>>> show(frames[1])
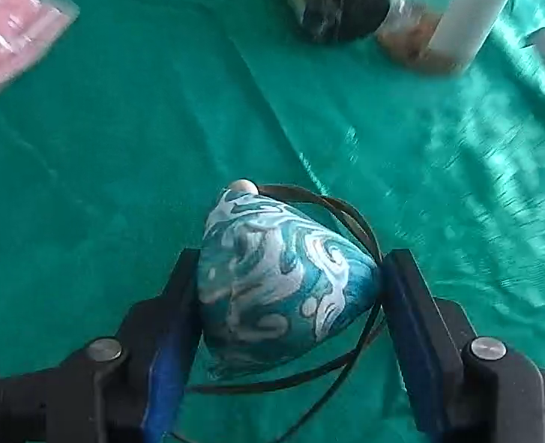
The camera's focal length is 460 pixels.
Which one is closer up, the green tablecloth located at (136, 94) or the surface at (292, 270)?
the surface at (292, 270)

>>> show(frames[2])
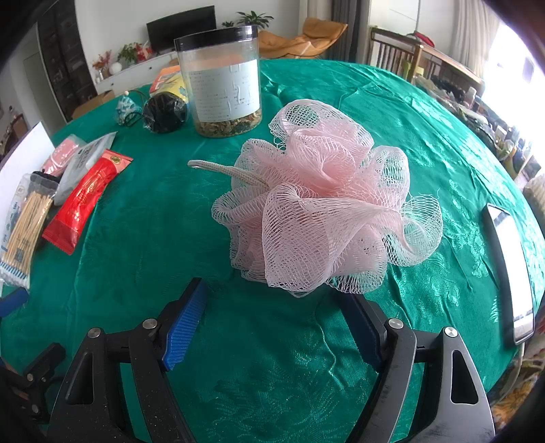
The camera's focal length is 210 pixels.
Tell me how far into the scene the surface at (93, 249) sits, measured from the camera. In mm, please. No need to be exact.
approx. 136 mm

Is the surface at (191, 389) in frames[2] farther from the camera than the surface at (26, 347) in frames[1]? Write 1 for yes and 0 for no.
0

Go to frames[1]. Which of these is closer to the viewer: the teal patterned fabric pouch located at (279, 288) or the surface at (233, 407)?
the teal patterned fabric pouch located at (279, 288)

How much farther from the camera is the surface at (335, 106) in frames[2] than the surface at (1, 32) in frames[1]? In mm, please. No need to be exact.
52 mm

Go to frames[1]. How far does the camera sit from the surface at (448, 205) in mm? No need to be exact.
approx. 238 mm

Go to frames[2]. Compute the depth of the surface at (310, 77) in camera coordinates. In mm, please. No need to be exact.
approx. 332 mm

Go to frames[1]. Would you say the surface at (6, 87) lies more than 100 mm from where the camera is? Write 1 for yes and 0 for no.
1

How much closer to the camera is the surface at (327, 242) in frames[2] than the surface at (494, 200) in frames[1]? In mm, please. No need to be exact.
171 mm

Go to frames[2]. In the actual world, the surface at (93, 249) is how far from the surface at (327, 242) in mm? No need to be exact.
approx. 187 mm

